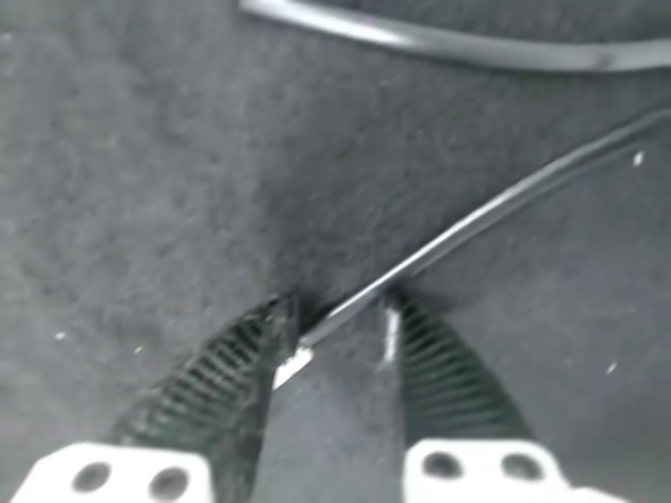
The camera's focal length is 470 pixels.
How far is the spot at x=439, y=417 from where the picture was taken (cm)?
8.8 centimeters
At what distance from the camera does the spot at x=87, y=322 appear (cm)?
13.6 centimeters
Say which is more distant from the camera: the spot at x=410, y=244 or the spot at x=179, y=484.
the spot at x=410, y=244
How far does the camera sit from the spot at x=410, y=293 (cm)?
12.8 centimeters
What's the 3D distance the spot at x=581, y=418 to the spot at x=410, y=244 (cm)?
8.1 centimeters
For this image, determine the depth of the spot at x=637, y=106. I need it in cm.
10.2 centimeters
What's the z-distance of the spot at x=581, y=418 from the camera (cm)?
14.5 centimeters
